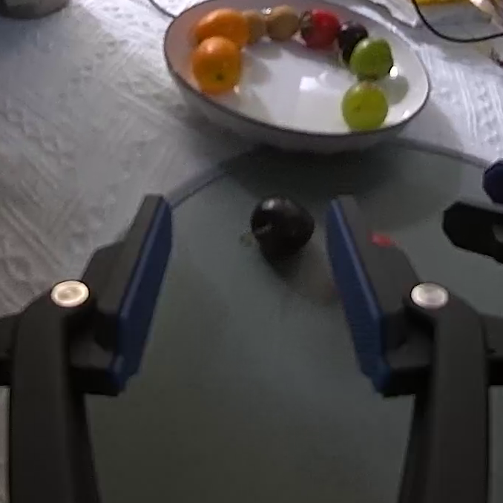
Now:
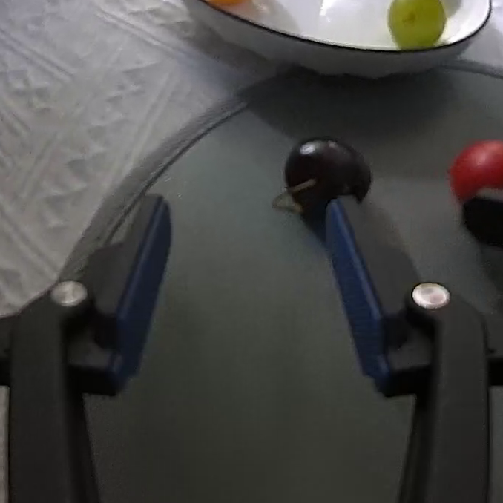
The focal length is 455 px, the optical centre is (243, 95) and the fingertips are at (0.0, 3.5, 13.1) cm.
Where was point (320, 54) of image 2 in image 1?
[283, 137]
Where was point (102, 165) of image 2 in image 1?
[115, 212]
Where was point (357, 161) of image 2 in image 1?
[304, 215]
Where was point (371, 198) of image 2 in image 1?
[318, 244]
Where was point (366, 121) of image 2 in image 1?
[319, 189]
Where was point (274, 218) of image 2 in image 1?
[244, 256]
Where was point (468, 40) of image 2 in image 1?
[406, 123]
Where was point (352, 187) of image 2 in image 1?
[299, 235]
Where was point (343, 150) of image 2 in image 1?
[294, 207]
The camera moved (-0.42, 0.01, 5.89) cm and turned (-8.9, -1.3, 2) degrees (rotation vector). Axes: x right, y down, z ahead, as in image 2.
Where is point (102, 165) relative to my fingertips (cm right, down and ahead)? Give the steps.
In image 1: (115, 212)
Lens distortion: small
With the camera's turn undone = (115, 212) rotated by (8.9, 1.3, -2) degrees = (132, 143)
Shift in x = 132 − 102 = 30 px
Pixels from centre = 132 − 243 = -111 px
Depth = (focal length × move right − pixels from centre × move ahead) / shift = (455 × (-0.42) − (-111) × 5.89) / 30 = (-191.1 − (-653.79)) / 30 = 462.69 / 30 = 15.4 cm
Right of the camera ≈ -5.0 cm
Down from the camera ≈ 2.5 cm
From the fingertips = (right, down, depth) − fingertips = (-5.0, 2.5, 15.4) − (0.0, 3.5, 13.1) = (-5.0, -1.0, 2.3) cm
Between the fingers? no
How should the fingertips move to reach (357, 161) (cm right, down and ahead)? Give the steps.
In image 1: (304, 215)
Lens distortion: small
With the camera's turn undone = (304, 215) rotated by (8.9, 1.3, -2) degrees = (316, 140)
Shift in x = 316 − 357 = -41 px
Pixels from centre = 316 − 243 = 73 px
Depth = (focal length × move right − pixels from centre × move ahead) / shift = (455 × (-0.42) − 73 × 5.89) / (-41) = (-191.1 − 429.97) / (-41) = -621.07 / (-41) = 15.1 cm
Right of the camera ≈ 3.9 cm
Down from the camera ≈ 2.3 cm
From the fingertips = (right, down, depth) − fingertips = (3.9, 2.3, 15.1) − (0.0, 3.5, 13.1) = (3.9, -1.2, 2.0) cm
Between the fingers? no
